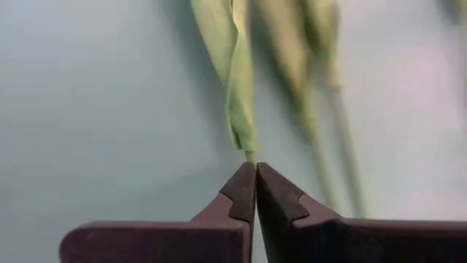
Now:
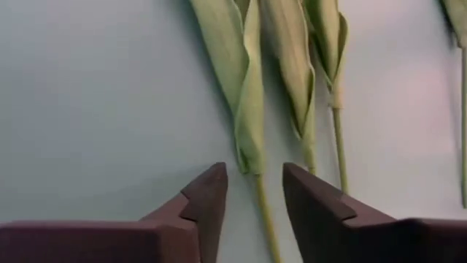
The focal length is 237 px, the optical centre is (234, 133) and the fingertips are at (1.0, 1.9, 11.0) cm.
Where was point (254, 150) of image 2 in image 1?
[245, 124]
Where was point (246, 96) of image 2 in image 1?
[235, 70]
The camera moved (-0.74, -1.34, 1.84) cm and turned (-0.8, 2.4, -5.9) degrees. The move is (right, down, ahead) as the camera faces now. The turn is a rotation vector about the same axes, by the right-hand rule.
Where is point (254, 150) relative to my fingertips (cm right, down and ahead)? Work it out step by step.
Same point in image 1: (245, 124)
Lens distortion: small
With the camera's turn undone = (245, 124) rotated by (0.8, -2.4, 5.9) degrees = (236, 121)
Disparity in y = 121 - 150 = -29 px
Pixels from centre = 121 - 133 = -12 px
Depth = (focal length * move down - pixels from centre * move ahead) / disparity = (237 * (-1.34) - (-12) * 1.84) / (-29) = (-317.58 - (-22.08)) / (-29) = -295.5 / (-29) = 10.2 cm
Right of the camera = (x - centre x) * depth / focal length = (254 - 234) * 10.2 / 237 = 0.9 cm
Down from the camera = (y - centre y) * depth / focal length = (150 - 133) * 10.2 / 237 = 0.7 cm
Offset = (right, down, depth) - fingertips = (0.9, 0.7, 10.2) - (1.0, 1.9, 11.0) = (-0.1, -1.2, -0.8) cm
Between the fingers? maybe
